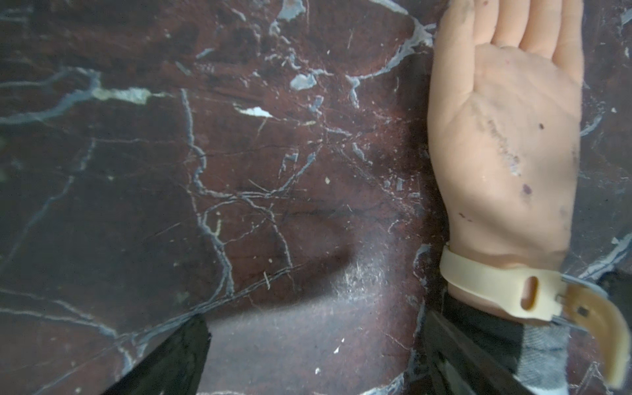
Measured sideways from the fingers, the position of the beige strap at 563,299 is 4.3 inches right.
